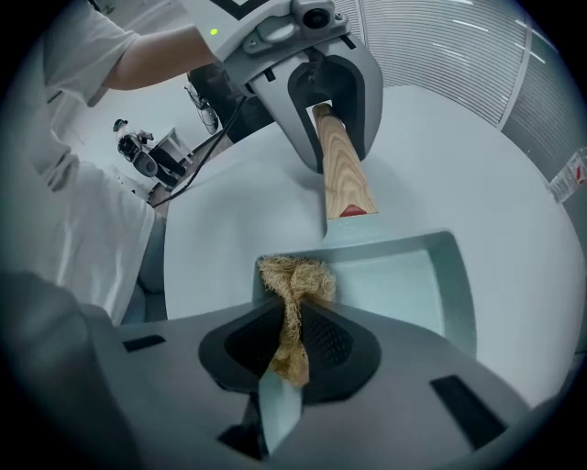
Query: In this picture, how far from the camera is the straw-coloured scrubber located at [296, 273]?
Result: 11.3 cm
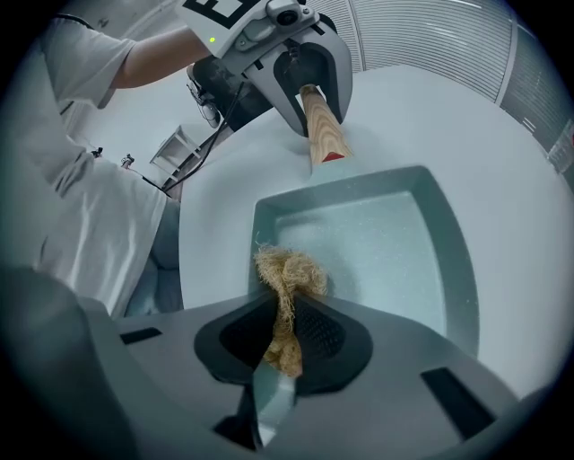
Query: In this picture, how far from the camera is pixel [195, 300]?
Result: 14.9 cm
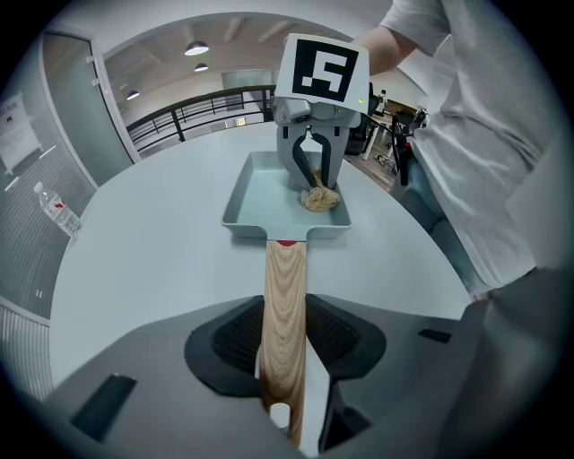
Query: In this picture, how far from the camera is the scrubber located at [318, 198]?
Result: 19.0 cm
